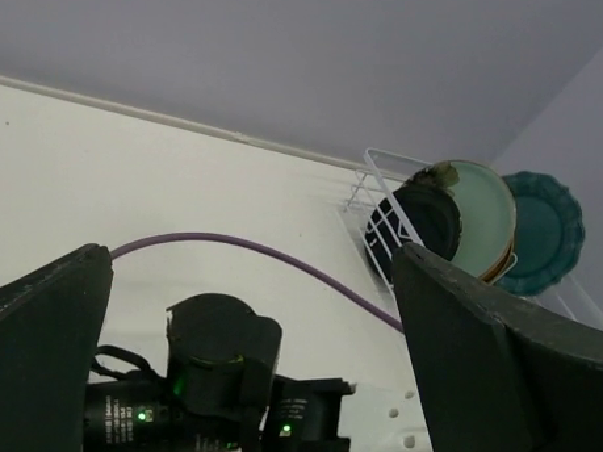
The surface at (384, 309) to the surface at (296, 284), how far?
Around 13.7 cm.

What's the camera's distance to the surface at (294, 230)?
Roughly 73.7 cm from the viewpoint.

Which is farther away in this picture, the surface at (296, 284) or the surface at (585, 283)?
The surface at (585, 283) is further.

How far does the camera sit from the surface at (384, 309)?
The camera is 71.5 cm from the surface at (384, 309).

